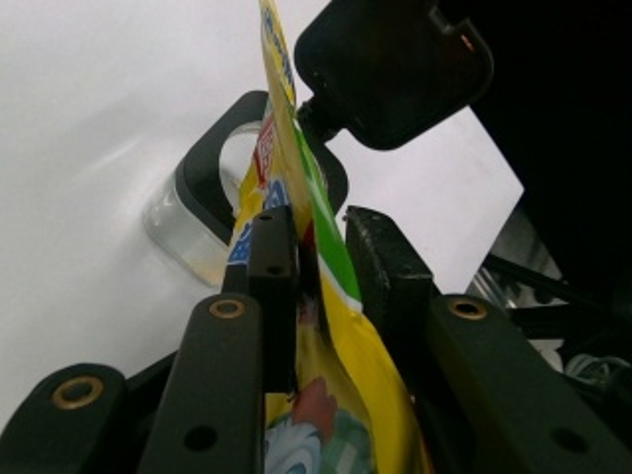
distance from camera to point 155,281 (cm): 23.9
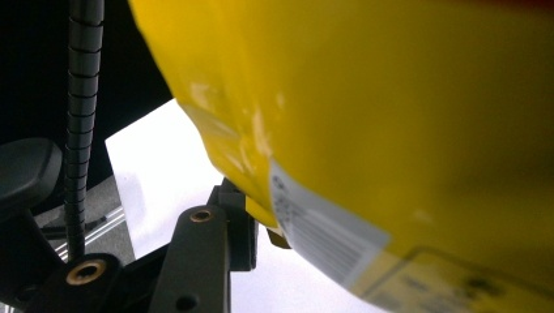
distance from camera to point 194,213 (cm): 8.8
